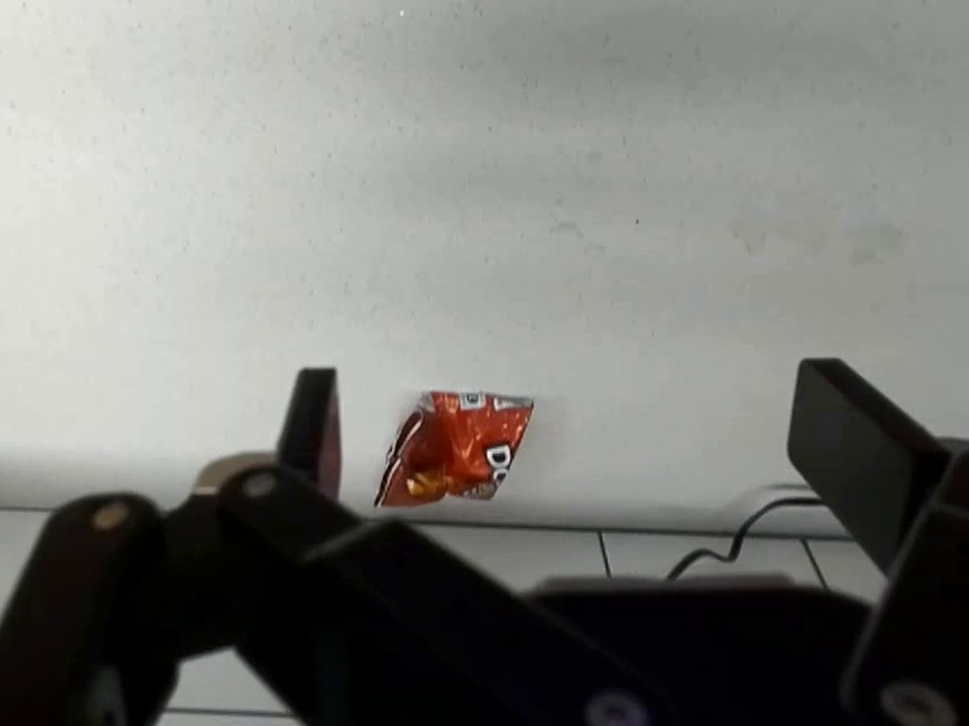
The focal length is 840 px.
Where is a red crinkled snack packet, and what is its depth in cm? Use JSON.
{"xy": [456, 448], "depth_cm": 72.3}
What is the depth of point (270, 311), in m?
0.71
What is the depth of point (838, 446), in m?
0.14
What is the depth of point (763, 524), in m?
0.83
